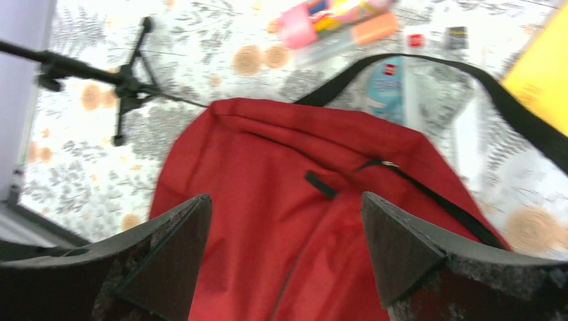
I need to know which is nearer the camera, the spot at (183, 261) or the black strap seen at (522, 127). Format: JSON
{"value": "spot at (183, 261)"}

Please verify whether the lens is less than 32 inches from the spot at (159, 197). Format: JSON
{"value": true}

need distance the spot at (183, 261) to the black strap seen at (522, 127)
Use inches. No need to be exact. Format: JSON
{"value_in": 13}

